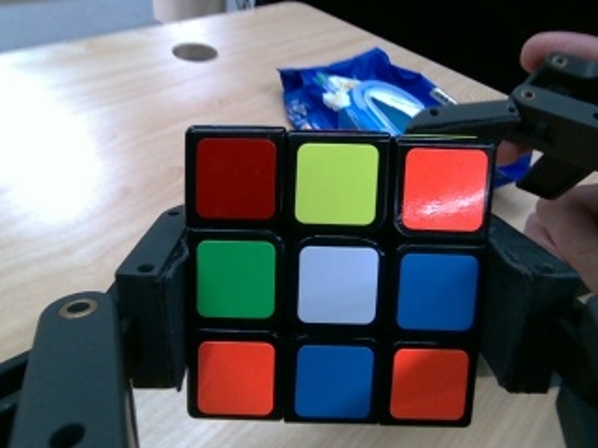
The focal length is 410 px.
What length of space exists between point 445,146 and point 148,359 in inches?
2.73

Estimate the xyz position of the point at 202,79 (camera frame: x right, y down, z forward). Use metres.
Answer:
(-0.096, -0.145, 0.400)

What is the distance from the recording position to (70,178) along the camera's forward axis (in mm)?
271

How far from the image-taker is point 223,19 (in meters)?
0.521

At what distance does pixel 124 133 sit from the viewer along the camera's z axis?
0.316 m

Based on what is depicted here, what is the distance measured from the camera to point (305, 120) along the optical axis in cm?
34.7

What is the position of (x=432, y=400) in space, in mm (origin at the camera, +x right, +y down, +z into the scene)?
(28, 38, 87)

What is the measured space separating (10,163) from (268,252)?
0.278 m

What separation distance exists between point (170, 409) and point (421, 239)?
14.8cm

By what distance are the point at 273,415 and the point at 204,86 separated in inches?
14.10

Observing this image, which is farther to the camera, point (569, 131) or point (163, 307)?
point (569, 131)

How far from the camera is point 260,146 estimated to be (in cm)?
7.9

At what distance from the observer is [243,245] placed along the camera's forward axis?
0.081m

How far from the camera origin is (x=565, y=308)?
0.072 metres

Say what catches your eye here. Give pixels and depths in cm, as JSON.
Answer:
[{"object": "puzzle cube", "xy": [337, 275], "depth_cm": 8.2}]

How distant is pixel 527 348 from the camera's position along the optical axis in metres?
0.073

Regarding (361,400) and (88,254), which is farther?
(88,254)

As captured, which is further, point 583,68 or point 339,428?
point 339,428
